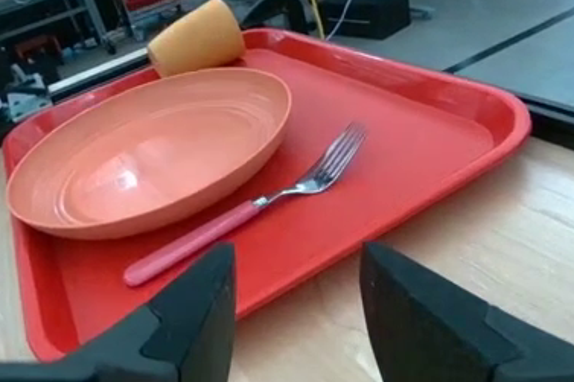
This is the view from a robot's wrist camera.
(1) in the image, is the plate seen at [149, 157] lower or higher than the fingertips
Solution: Higher.
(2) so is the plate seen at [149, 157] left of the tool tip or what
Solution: Yes.
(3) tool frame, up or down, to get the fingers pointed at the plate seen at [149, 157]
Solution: down
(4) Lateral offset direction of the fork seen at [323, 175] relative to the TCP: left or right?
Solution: right
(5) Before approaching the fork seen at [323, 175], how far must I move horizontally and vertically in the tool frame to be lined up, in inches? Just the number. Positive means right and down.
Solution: [1.7, 2.6]
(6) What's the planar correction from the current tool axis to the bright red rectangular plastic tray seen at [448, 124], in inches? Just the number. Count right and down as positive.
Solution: [5.5, 1.5]
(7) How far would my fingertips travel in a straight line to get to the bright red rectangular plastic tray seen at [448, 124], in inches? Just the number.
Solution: 12.0
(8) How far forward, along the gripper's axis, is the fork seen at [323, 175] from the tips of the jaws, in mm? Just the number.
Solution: 233
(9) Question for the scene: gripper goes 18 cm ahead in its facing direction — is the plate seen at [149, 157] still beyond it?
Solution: Yes.
